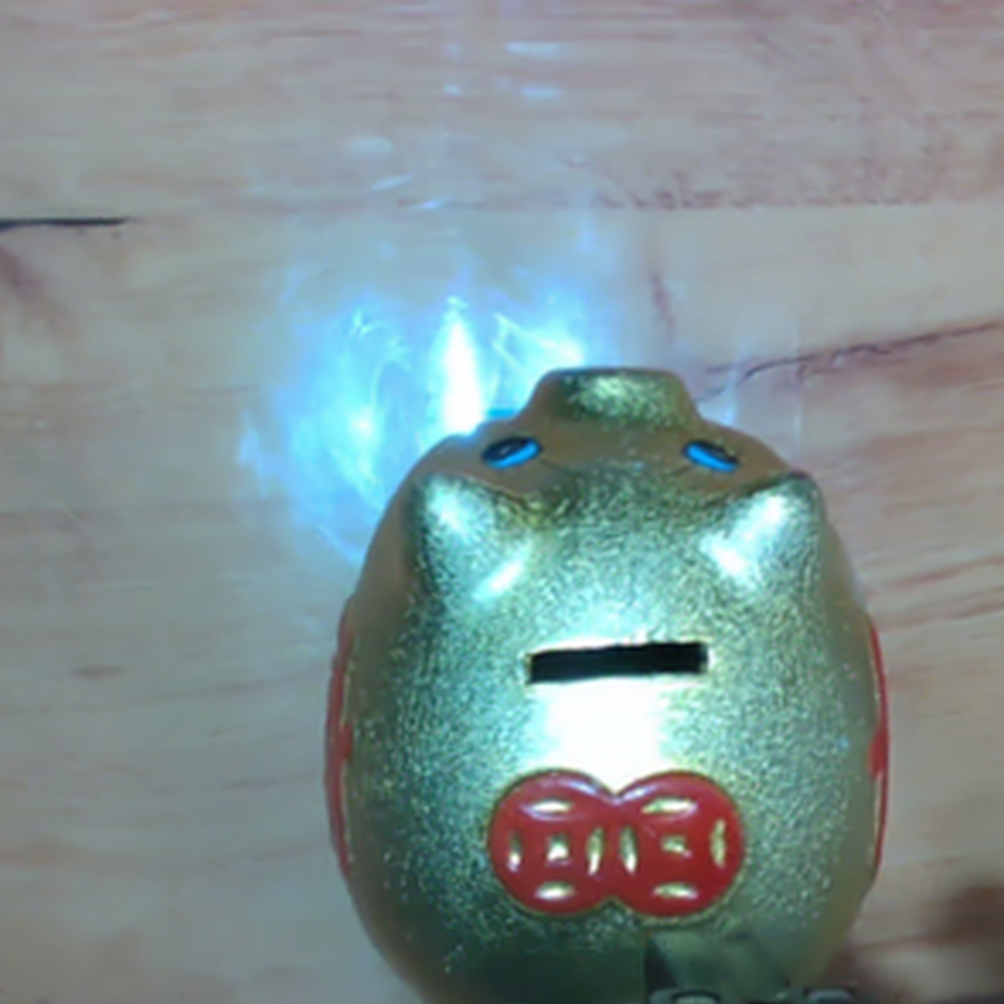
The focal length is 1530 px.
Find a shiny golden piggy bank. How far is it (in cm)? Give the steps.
Location: (607, 736)
Edge pixels: (330, 701), (881, 674)
Size in pixels = sqrt((881 - 330)^2 + (701 - 674)^2) = 552 px
Physical size: about 12.1 cm
Distance = focal length * physical size / size in pixels = 1530 * 12.1 / 552 = 33.5 cm
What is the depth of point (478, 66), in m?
0.433
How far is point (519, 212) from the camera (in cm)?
43.2
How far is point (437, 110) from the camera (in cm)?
43.3
